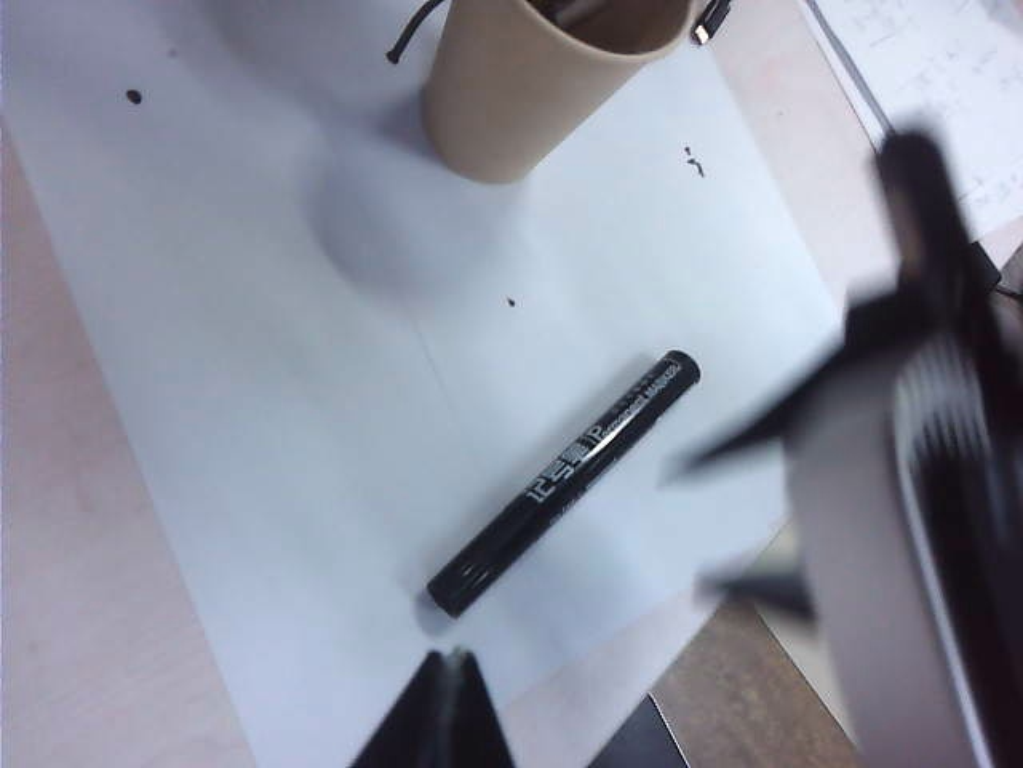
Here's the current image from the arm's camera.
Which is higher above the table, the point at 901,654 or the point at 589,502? The point at 901,654
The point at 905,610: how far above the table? 7 inches
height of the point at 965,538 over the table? 7 inches
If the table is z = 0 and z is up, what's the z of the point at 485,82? 2 inches
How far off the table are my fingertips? 6 inches
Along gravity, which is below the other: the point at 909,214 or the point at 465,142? The point at 465,142
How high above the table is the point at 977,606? 7 inches
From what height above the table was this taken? 10 inches
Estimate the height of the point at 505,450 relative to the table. 0 inches
